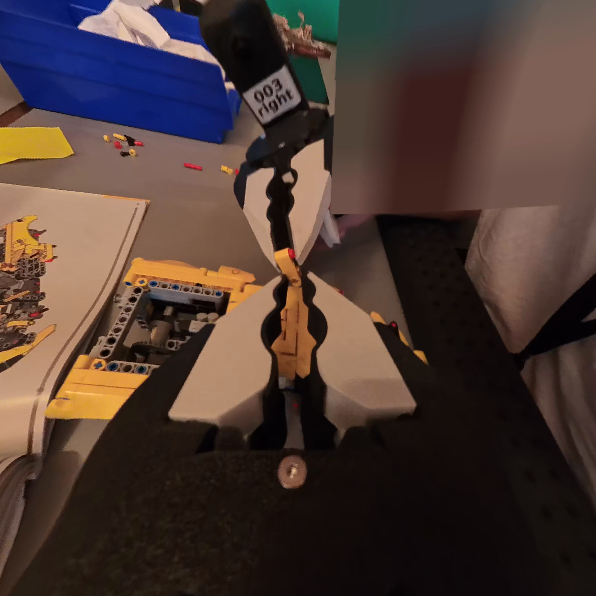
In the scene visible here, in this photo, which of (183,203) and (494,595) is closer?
(494,595)

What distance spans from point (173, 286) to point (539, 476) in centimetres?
31.0

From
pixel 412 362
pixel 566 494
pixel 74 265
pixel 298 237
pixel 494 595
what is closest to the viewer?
pixel 494 595

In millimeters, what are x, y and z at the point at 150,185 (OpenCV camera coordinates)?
(-186, -141, 314)

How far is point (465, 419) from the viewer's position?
63 mm

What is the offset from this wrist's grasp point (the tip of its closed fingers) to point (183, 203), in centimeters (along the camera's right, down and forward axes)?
(-14.2, -10.3, 15.6)

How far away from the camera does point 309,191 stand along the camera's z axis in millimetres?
153

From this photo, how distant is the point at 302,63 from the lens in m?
0.770

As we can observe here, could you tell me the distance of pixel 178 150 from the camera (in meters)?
0.369

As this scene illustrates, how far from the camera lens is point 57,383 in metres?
0.171

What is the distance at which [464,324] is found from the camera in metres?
0.261

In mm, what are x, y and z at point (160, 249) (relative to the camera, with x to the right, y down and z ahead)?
(-144, -51, 262)

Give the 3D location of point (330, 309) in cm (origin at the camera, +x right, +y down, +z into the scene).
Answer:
(1.3, 0.5, 10.3)

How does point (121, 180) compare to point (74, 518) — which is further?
point (121, 180)

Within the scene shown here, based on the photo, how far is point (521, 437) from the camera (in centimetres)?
20.2

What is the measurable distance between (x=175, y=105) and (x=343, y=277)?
0.341 m

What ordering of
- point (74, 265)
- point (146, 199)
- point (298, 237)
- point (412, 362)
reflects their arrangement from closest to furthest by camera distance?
point (412, 362) → point (298, 237) → point (74, 265) → point (146, 199)

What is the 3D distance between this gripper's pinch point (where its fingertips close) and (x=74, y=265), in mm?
220

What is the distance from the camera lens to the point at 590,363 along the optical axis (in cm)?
18.8

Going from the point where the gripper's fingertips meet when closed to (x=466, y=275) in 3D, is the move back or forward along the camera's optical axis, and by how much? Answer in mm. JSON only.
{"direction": "forward", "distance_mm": 154}

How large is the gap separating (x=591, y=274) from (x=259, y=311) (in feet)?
0.872

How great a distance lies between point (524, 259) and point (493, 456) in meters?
0.278

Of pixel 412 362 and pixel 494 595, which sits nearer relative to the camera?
pixel 494 595

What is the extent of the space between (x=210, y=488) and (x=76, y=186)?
1.231ft

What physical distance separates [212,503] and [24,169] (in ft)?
1.390

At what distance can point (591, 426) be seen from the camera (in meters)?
0.181

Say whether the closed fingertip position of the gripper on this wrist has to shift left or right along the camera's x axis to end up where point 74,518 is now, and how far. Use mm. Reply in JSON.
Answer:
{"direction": "left", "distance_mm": 42}
